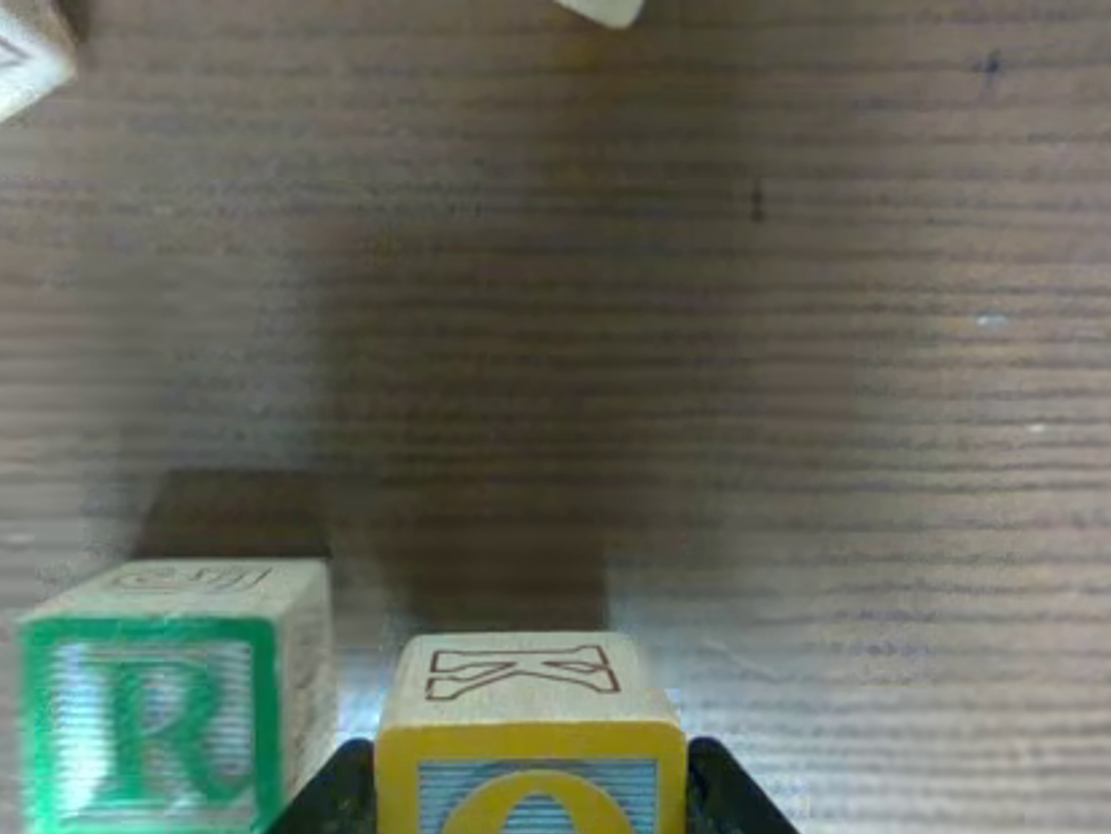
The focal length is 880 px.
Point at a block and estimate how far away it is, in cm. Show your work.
Pixel: (528, 741)
Edge pixels: (377, 800), (681, 800)
Size in pixels = 681 − 377 = 304 px
Physical size ≈ 2.8 cm
Distance = focal length × physical size ÷ size in pixels = 880 × 2.8 ÷ 304 = 8.1 cm
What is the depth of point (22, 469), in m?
0.126
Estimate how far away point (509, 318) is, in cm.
12.4
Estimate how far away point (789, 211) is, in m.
0.124
